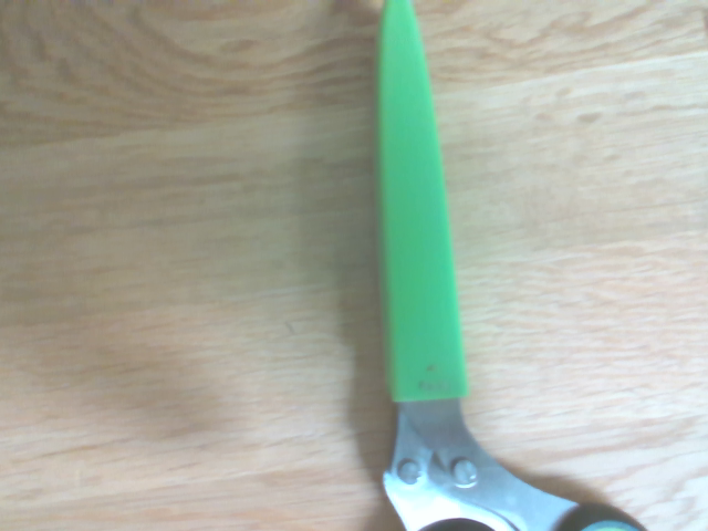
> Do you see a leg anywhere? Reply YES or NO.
NO.
